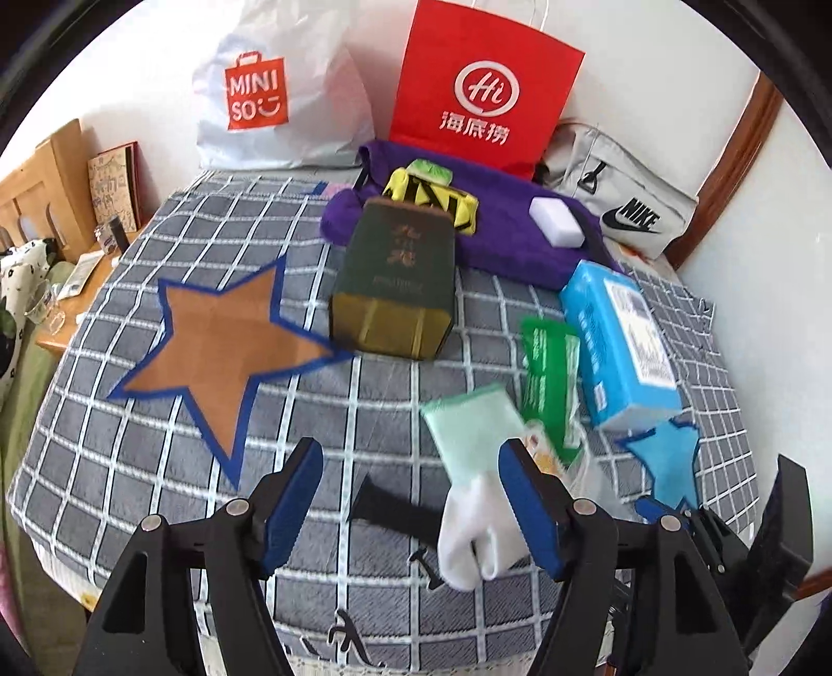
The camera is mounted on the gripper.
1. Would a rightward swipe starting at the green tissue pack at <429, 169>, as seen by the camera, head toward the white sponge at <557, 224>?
yes
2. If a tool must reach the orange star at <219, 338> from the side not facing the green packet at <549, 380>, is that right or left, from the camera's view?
left
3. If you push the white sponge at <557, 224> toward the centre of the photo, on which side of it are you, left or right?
right
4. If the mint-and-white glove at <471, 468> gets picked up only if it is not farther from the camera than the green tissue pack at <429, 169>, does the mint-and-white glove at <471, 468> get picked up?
yes
